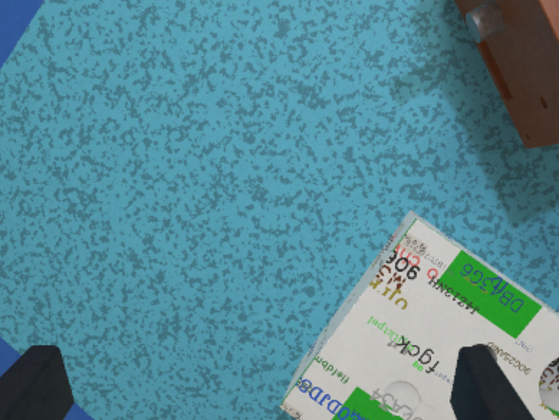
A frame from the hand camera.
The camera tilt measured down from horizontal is 76 degrees.
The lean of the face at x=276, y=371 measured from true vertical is 90 degrees.
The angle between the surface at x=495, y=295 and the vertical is 90 degrees.
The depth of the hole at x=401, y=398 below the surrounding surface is 0.3 cm.
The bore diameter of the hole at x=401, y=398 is 2.0 cm.
